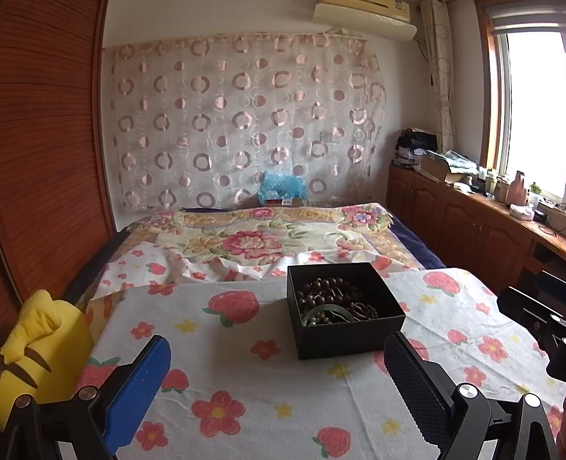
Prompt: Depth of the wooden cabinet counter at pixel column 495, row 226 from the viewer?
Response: 45.1 inches

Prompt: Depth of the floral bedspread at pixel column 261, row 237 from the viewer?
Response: 49.9 inches

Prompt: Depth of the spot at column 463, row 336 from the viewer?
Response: 12.2 inches

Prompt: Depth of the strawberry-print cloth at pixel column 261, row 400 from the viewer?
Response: 9.3 inches

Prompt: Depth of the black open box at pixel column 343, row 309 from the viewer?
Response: 13.3 inches

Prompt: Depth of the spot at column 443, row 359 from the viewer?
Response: 10.8 inches

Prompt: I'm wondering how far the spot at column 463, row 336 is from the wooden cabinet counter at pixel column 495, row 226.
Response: 49.5 inches

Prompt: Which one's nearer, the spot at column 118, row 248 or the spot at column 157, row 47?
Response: the spot at column 118, row 248

